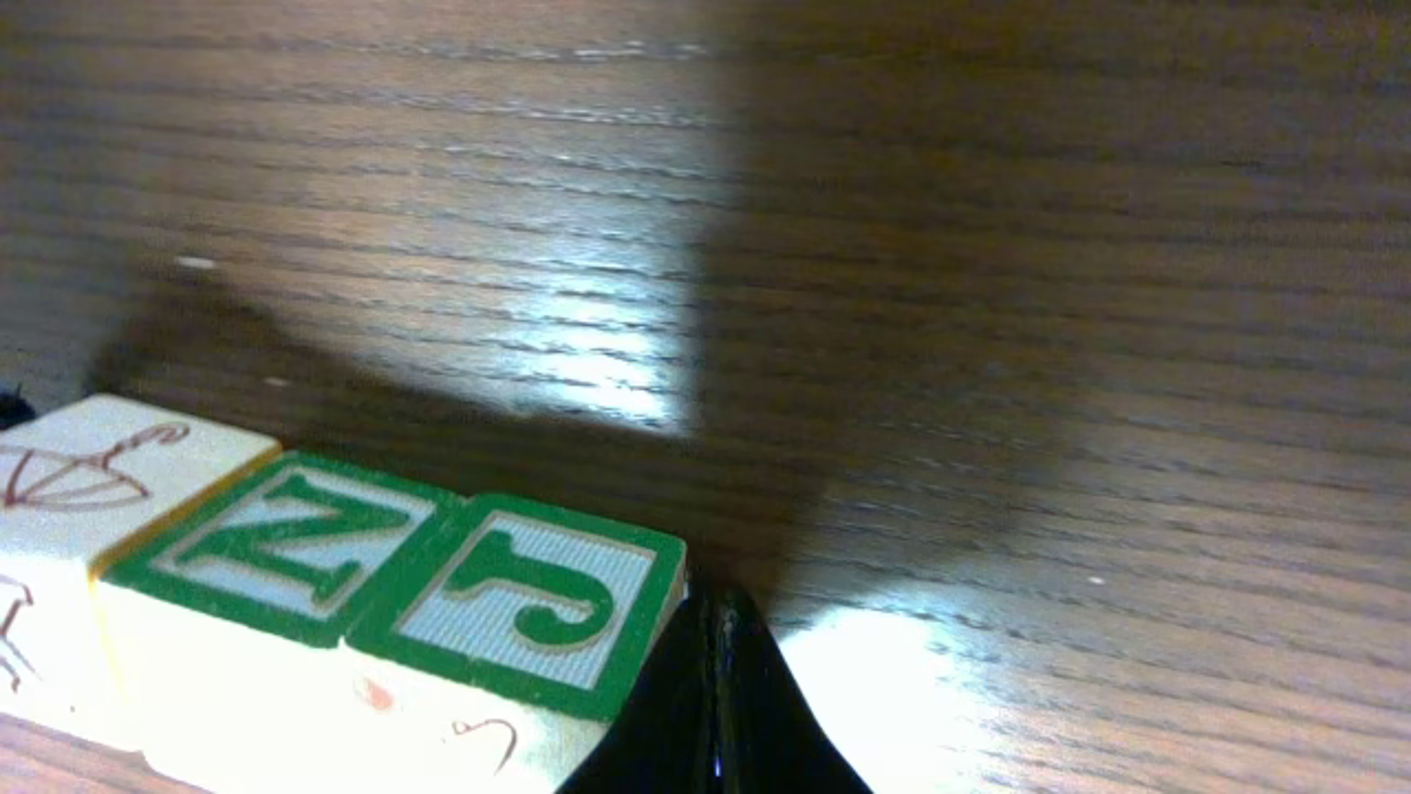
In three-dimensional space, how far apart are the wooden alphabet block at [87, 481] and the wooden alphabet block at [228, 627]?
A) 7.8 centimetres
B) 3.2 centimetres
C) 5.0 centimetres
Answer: B
